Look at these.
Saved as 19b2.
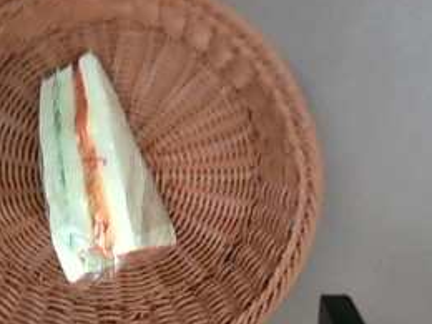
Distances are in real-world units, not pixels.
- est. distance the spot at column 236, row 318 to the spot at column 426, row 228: 0.166 m
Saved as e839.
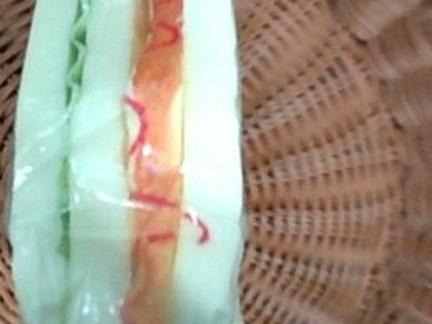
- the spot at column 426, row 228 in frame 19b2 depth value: 0.511 m
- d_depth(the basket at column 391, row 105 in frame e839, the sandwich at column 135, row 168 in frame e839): 0.108 m
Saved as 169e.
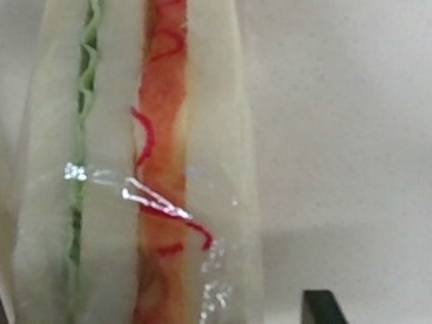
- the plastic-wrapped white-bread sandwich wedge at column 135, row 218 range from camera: 0.135 m
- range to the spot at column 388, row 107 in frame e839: 0.238 m
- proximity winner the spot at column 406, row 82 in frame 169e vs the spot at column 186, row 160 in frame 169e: The spot at column 186, row 160 in frame 169e
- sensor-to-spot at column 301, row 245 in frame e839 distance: 0.255 m
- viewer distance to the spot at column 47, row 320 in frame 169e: 0.132 m
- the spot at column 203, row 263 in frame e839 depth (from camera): 0.127 m
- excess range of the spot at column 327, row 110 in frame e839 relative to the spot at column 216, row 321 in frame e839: 0.114 m
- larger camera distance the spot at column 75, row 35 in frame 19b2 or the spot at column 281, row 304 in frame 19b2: The spot at column 281, row 304 in frame 19b2
